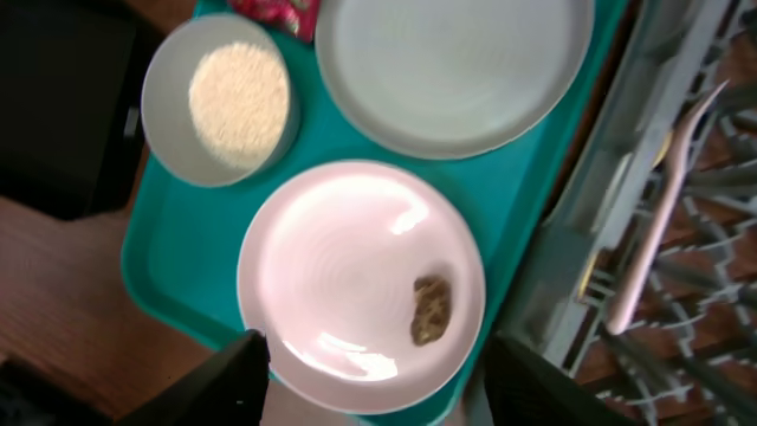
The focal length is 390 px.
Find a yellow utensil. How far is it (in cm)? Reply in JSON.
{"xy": [662, 213], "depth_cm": 20.9}
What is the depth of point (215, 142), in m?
0.311
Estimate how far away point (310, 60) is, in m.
0.300
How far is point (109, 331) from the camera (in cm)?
35.1
